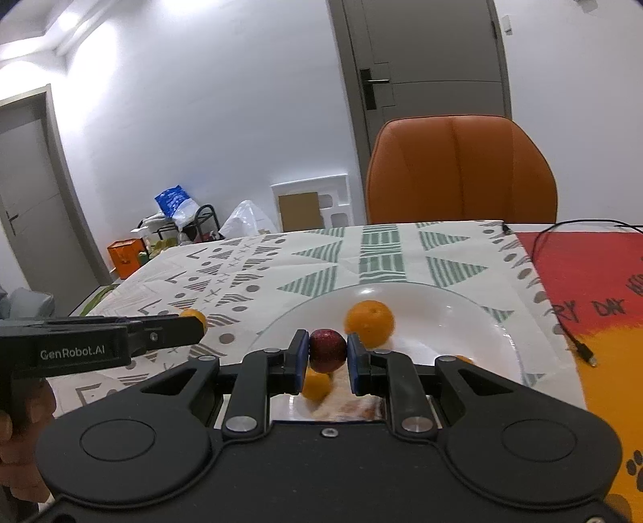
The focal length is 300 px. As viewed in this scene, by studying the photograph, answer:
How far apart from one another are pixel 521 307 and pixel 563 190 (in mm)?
1057

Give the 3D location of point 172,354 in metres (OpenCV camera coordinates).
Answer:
(-0.175, 0.098, 0.290)

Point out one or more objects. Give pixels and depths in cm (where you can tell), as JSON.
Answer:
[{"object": "smaller orange fruit", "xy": [318, 385], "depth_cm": 21.0}, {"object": "black cable", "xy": [579, 346]}, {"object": "dark red fruit", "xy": [328, 350], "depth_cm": 12.4}, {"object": "red-orange mat", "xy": [595, 290]}]

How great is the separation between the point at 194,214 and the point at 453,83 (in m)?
1.740

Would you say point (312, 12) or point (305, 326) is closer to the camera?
point (305, 326)

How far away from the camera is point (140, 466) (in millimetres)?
37

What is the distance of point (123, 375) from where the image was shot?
0.887ft

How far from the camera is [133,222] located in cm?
210.7

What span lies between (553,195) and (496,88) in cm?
107.0

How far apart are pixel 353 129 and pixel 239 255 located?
127.2 centimetres

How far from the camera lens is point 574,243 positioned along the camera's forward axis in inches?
13.35

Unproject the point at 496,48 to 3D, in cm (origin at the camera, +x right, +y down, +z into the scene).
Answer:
(87.2, -114.1, 108.2)

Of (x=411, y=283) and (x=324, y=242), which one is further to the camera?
(x=324, y=242)

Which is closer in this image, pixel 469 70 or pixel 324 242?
pixel 324 242

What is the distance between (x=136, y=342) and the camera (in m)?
0.117

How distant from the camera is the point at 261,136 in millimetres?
1611

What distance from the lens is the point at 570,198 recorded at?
861 millimetres

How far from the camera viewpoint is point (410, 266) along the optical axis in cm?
35.8
